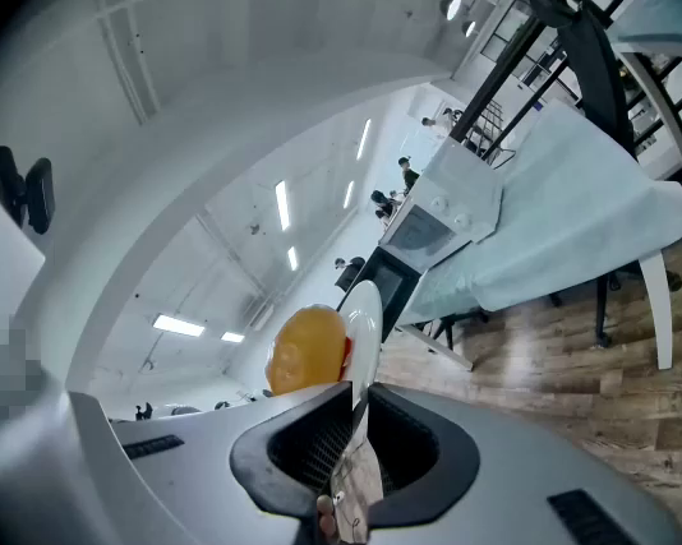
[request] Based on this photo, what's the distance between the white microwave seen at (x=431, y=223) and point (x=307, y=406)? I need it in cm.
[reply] 60.4cm
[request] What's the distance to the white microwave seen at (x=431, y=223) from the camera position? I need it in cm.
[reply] 55.6cm
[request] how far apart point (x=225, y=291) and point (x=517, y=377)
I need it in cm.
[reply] 482.4cm
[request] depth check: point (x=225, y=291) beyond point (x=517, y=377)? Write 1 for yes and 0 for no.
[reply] 1
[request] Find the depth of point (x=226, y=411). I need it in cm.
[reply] 6.5cm
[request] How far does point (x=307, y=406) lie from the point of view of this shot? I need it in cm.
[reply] 7.4cm
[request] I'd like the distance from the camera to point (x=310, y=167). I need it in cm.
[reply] 410.6cm
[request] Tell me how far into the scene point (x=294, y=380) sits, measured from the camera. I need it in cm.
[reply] 12.2cm
